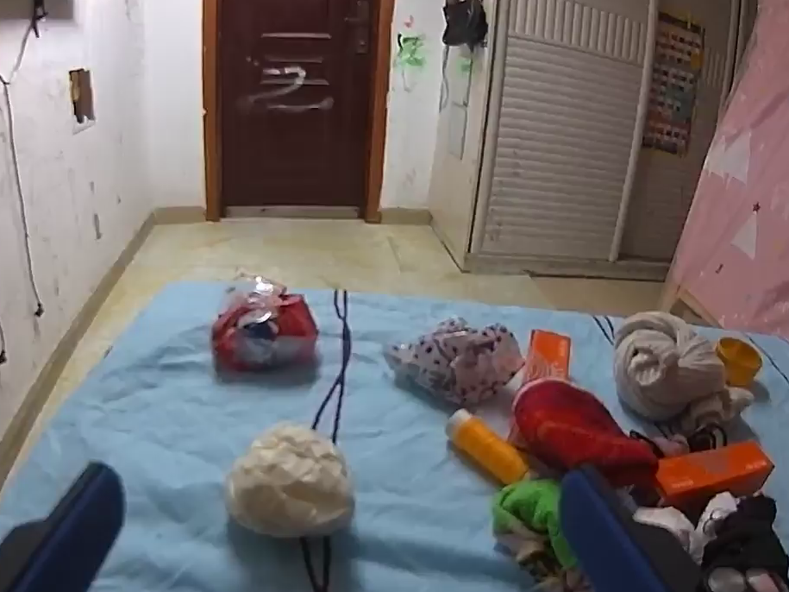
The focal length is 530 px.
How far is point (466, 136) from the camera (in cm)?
209.8
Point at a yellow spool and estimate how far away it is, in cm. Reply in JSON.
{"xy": [485, 447], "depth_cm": 24.5}
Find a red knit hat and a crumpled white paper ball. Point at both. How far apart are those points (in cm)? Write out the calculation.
Red knit hat: at (579, 432), depth: about 20.2 cm
Crumpled white paper ball: at (289, 494), depth: about 18.8 cm
Gap in the image plane: about 11.9 cm
Depth gap = 20.2 - 18.8 = 1.4 cm
Distance = sqrt(gap in the image plane^2 + depth gap^2) = sqrt(11.9^2 + 1.4^2) = 12.0 cm
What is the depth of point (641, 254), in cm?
234.6
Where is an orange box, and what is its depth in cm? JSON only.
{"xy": [713, 468], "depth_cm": 21.4}
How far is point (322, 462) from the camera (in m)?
0.198
